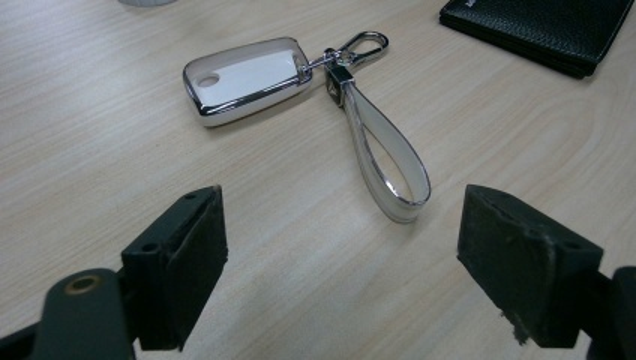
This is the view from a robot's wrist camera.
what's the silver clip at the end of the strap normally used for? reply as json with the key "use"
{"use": "clipping keys onto something"}

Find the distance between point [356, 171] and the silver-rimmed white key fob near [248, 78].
roughly 7.4 centimeters

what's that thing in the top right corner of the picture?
a black leather-look wallet

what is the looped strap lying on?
a light wood-grain table

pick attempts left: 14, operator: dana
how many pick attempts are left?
there are 14 pick attempts left.

